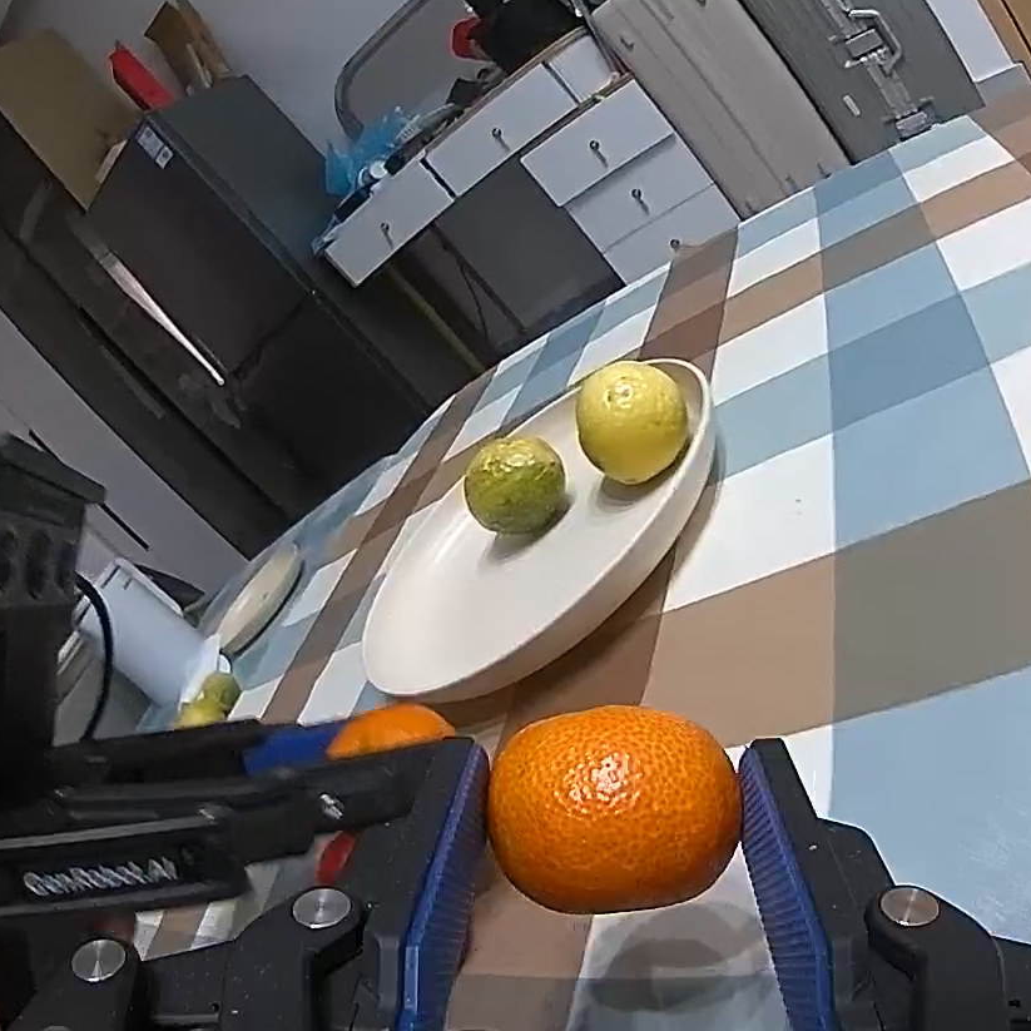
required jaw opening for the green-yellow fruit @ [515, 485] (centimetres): 4.7
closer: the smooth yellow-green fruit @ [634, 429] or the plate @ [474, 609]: smooth yellow-green fruit
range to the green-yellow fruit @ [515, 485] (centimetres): 34.1
